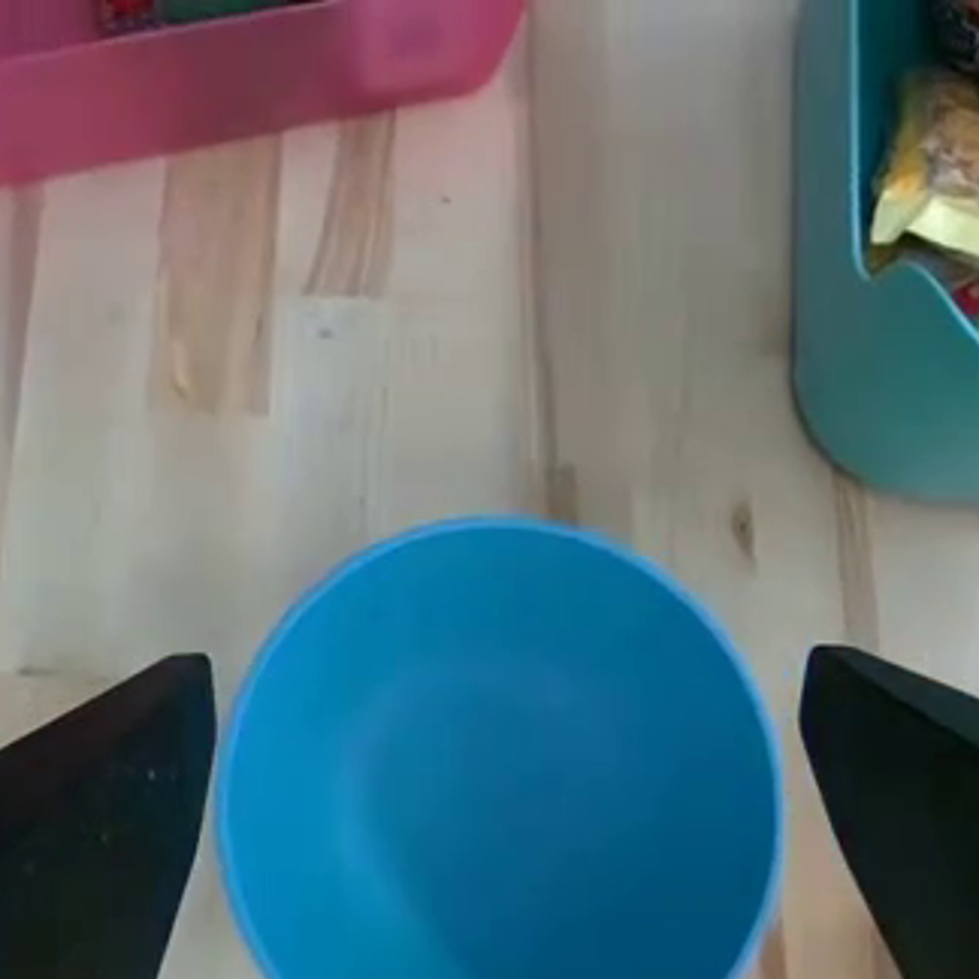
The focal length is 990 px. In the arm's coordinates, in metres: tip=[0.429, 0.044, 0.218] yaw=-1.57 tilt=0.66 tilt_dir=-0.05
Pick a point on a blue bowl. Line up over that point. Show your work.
Blue bowl: at (500, 802)
Spot straight below the gripper: (446, 792)
Error right in the picture ≈ 0.017 m
Error up in the picture ≈ -0.003 m
Picture right, in the arm's axes = (cos(yaw), sin(yaw)) = (cos(-1.57), sin(-1.57)) = (0.001, -1.000)
Picture up, in the arm's axes = (-sin(yaw), cos(yaw)) = (1.000, 0.001)
Move = error right × picture right + error up × picture up = 0.017 × (0.001, -1.000) + (-0.003) × (1.000, 0.001) = (-0.003, -0.017) m
Goal = tip + move = (0.429, 0.044) + (-0.003, -0.017) = (0.426, 0.027) m
Distance to move = √((-0.003)² + (-0.017)²) = 0.017 m
Lined up already (within 0.02 m)? 0.017 < 0.02, so yes
